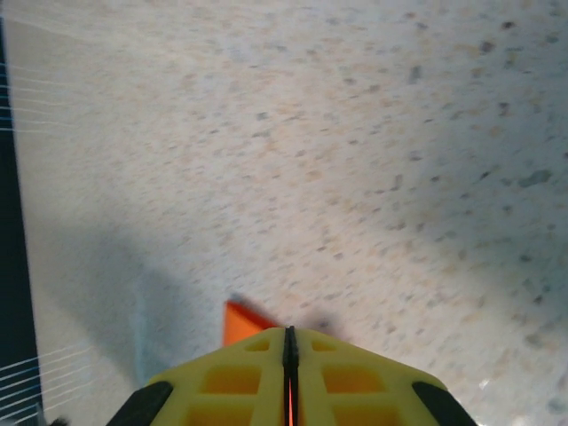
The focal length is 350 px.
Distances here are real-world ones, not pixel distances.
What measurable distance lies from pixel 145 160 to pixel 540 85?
0.227m

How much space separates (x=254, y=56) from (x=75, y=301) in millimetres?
388

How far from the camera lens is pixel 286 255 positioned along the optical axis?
0.158 meters

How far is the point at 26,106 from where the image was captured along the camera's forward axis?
1.623 feet

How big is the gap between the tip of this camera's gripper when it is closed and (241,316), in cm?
8.9

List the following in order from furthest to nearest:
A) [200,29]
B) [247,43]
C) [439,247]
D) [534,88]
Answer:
[200,29]
[247,43]
[439,247]
[534,88]

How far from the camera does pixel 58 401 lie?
1.770 feet

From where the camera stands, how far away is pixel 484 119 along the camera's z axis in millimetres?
97

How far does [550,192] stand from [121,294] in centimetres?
31.3

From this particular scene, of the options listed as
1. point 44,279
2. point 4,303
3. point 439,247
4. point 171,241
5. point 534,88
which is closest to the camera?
point 534,88

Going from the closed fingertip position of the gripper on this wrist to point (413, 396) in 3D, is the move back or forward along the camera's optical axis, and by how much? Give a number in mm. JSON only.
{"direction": "back", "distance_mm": 35}

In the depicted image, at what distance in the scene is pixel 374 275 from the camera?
12.7 cm

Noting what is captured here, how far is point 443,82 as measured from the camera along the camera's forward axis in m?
0.104

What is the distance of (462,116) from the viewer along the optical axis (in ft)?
0.331

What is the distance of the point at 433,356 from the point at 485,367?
1.6 cm

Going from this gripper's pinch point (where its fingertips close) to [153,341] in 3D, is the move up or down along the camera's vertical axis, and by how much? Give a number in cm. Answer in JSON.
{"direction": "down", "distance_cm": 6.2}

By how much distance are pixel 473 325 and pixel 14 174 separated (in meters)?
0.731

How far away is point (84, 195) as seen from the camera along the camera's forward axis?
34.9 cm

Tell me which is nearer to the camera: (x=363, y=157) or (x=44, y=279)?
(x=363, y=157)

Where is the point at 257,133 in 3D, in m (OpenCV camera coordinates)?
(-0.013, -0.039, 0.162)

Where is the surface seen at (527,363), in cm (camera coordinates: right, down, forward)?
(6.7, 4.1, 9.6)

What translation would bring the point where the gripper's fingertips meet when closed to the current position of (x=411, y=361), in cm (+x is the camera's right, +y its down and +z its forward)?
(4.2, 1.6, 2.7)

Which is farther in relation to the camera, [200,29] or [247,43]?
[200,29]

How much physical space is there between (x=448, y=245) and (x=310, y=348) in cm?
5.8

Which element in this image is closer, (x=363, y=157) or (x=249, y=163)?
(x=363, y=157)

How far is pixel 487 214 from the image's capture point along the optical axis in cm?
9.9

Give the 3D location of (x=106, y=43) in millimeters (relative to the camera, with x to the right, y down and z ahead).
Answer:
(-142, -138, 274)
